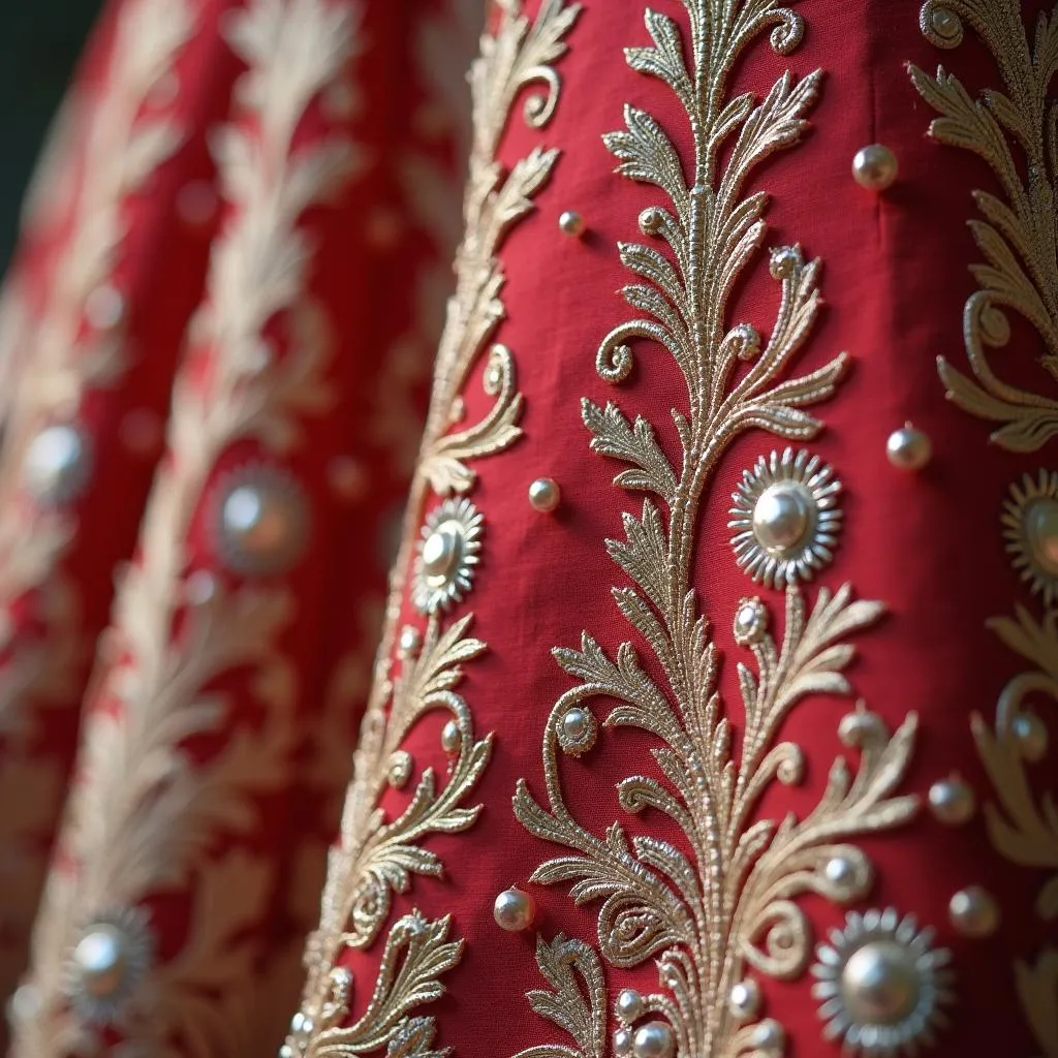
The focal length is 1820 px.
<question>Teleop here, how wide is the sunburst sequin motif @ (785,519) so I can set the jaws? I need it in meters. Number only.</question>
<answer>0.016</answer>
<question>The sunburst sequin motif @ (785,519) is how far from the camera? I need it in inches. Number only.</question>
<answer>10.1</answer>
